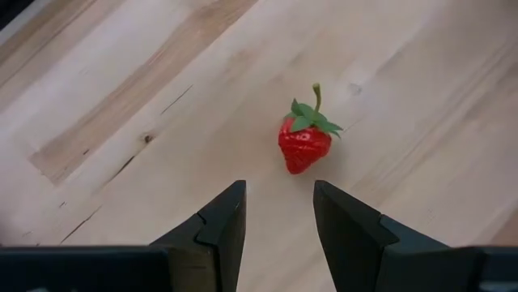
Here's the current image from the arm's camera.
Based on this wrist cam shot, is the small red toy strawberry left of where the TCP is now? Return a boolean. false
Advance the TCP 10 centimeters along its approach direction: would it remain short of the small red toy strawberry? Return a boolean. false
